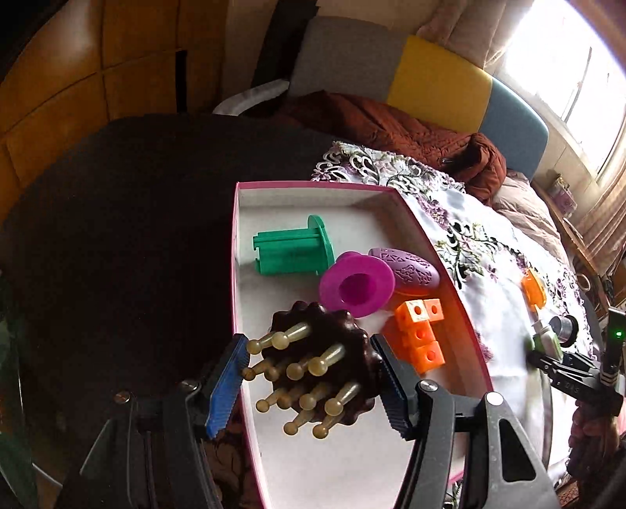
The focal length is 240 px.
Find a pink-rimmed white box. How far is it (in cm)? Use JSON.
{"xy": [313, 187], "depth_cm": 24.8}
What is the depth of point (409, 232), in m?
0.247
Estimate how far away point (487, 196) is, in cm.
52.8
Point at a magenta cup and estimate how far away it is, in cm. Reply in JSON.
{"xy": [356, 287], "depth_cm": 18.1}
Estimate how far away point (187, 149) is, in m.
0.312
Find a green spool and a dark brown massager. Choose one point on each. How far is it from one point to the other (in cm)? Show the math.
Green spool: pixel (294, 250), depth ≈ 18.4 cm
Dark brown massager: pixel (333, 352), depth ≈ 8.9 cm
Gap in the image plane ≈ 5.2 cm
Depth gap = 18.4 - 8.9 = 9.5 cm
Total distance = sqrt(gap in the image plane^2 + depth gap^2) = sqrt(5.2^2 + 9.5^2) = 10.8 cm
